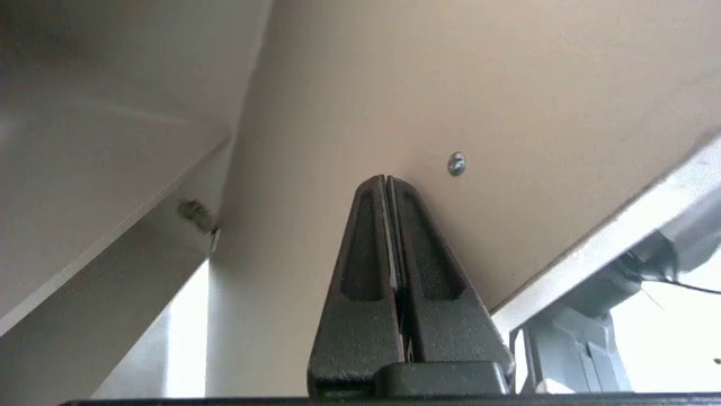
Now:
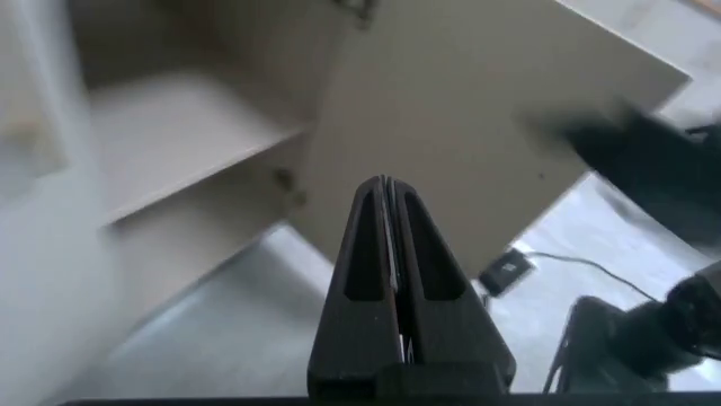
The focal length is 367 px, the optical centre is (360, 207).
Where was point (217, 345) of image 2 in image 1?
out of view
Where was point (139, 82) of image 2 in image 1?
out of view
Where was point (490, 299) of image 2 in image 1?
hidden
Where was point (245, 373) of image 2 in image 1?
out of view
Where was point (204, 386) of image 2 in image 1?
out of view
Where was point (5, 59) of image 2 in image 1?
out of view
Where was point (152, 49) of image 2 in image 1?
out of view
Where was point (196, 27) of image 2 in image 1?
out of view
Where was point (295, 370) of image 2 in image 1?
out of view
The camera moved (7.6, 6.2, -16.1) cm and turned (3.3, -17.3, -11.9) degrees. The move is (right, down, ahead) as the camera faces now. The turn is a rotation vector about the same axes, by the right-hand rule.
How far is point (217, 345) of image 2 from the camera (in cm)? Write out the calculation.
Match in image 1: out of view, so can't triangulate
Estimated depth ≈ 76.4 cm
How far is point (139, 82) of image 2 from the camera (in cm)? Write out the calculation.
Match in image 1: out of view, so can't triangulate
Estimated depth ≈ 59.2 cm
